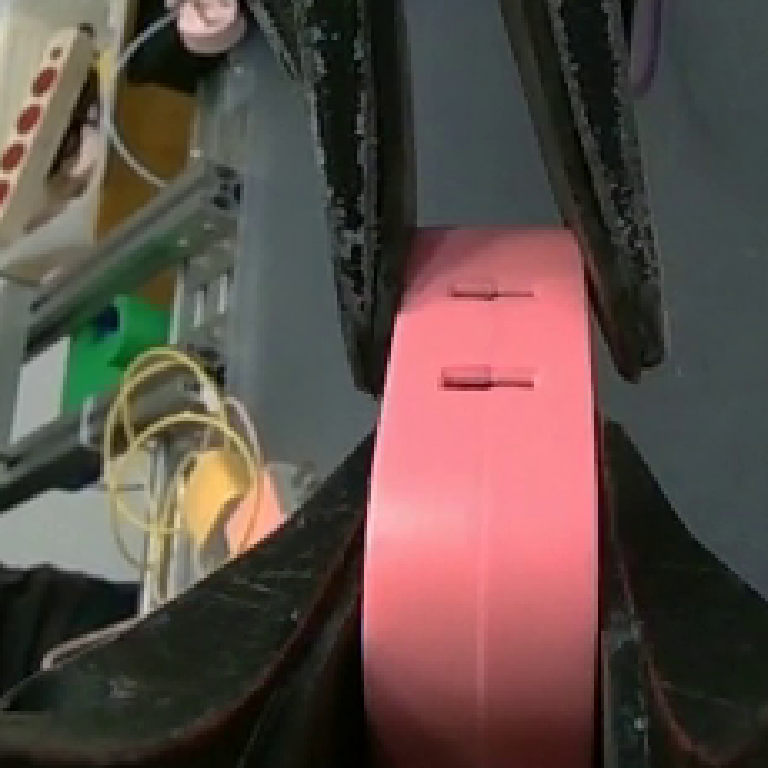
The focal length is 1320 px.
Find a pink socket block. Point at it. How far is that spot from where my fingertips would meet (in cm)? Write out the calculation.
Where the fingertips would meet: pixel (503, 440), depth: about 14.9 cm
Pink socket block: pixel (482, 492), depth: about 9.1 cm
Ahead = object depth - fingertip depth = 9.1 - 14.9 = -5.8 cm
Right of the fingertips: about 0.1 cm
Down from the fingertips: about -0.4 cm
Total distance = sqrt(ahead^2 + right^2 + down^2) = sqrt((-5.8)^2 + 0.1^2 + (-0.4)^2) = 5.8 cm
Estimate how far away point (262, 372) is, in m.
0.712
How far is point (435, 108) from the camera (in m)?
0.659
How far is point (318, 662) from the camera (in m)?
0.086
